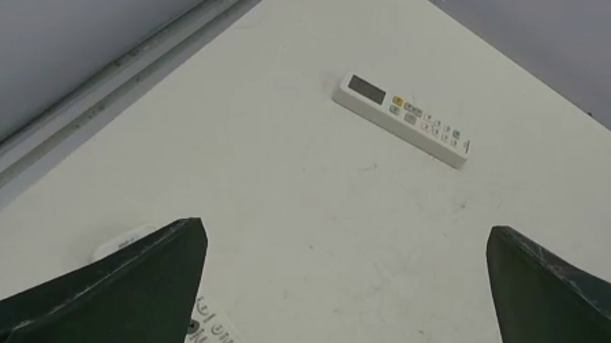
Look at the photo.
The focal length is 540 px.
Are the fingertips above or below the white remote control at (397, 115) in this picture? Below.
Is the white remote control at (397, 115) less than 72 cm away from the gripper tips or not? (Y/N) Y.
